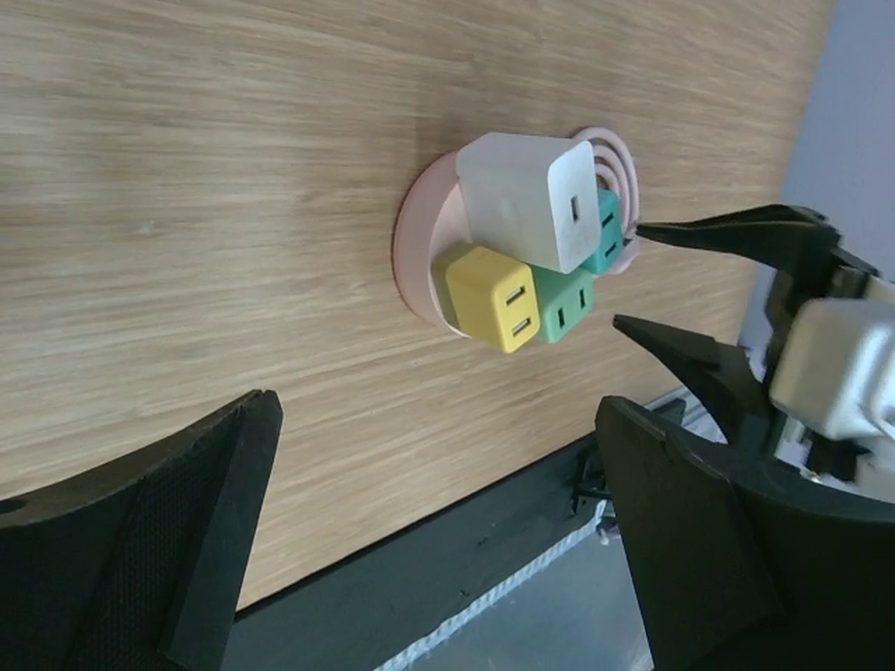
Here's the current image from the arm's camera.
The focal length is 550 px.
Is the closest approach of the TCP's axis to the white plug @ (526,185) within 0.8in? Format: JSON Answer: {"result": false}
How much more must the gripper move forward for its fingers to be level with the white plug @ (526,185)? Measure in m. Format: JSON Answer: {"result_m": 0.12}
